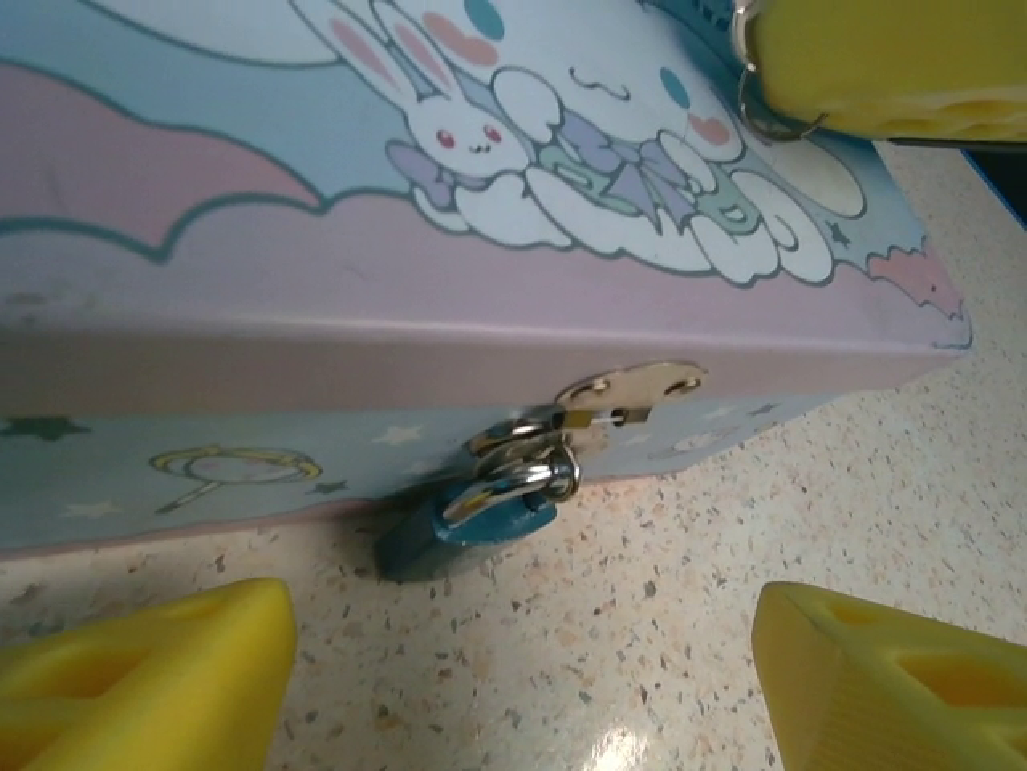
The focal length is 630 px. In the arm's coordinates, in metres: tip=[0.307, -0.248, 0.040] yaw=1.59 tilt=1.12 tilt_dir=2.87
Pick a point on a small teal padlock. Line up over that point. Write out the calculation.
Small teal padlock: pixel (458, 527)
Where the gripper would land: (438, 644)
Offset right in the image ≈ -0.009 m (measured parallel to the ground, though from here the point appears right of the landing spot)
Offset up in the image ≈ 0.014 m
Image right, in the arm's axes = (cos(yaw), sin(yaw)) = (cos(1.59), sin(1.59)) = (-0.019, 1.000)
Image up, in the arm's axes = (-sin(yaw), cos(yaw)) = (-1.000, -0.019)
Move = offset right × image right + offset up × image up = -0.009 × (-0.019, 1.000) + 0.014 × (-1.000, -0.019) = (-0.014, -0.009) m
Target = tip + move = (0.307, -0.248) + (-0.014, -0.009) = (0.293, -0.257) m
Distance to move = √((-0.014)² + (-0.009)²) = 0.017 m
Lined up already (within 0.02 m)? 0.017 < 0.02, so yes
